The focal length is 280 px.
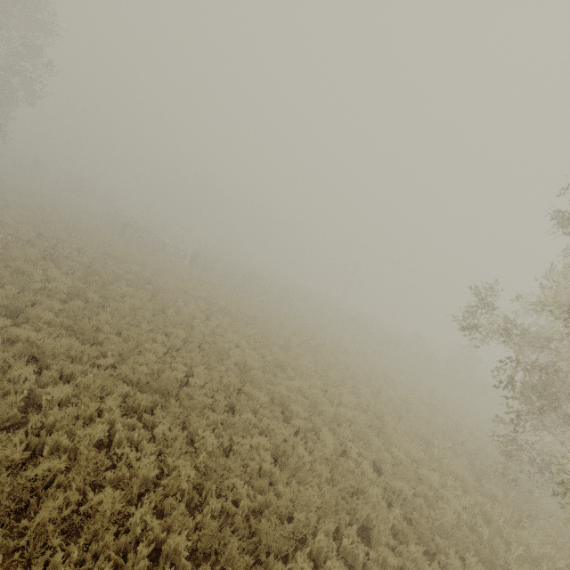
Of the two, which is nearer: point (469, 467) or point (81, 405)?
point (81, 405)

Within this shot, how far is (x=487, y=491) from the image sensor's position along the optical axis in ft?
31.7

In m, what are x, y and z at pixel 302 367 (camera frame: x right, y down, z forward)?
(0.83, 3.95, 13.68)

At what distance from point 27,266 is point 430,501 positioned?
52.9 ft

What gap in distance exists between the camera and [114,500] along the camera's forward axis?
4500 millimetres

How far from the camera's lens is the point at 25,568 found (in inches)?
144

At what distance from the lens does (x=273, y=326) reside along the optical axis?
18.3 metres

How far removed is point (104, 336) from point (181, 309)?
522cm

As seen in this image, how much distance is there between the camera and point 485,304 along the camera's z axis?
400 inches

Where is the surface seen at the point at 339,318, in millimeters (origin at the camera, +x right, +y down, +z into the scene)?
(6015, 3668, 31297)

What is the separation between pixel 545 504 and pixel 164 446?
43.2 ft

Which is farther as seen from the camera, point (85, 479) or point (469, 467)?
point (469, 467)

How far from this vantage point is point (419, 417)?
13.7 meters

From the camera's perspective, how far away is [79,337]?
868cm

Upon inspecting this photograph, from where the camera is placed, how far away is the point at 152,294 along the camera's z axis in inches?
606

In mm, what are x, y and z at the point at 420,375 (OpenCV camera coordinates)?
(10298, 6854, 21609)

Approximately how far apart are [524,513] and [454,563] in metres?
5.22

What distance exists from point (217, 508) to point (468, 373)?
31.0 meters

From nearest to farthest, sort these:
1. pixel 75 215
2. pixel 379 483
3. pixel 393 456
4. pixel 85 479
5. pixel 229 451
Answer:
pixel 85 479, pixel 229 451, pixel 379 483, pixel 393 456, pixel 75 215

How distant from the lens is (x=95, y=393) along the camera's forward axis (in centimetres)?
638

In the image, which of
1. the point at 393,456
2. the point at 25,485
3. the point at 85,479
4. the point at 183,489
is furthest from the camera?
the point at 393,456

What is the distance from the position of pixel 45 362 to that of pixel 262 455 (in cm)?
578

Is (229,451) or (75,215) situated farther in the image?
(75,215)
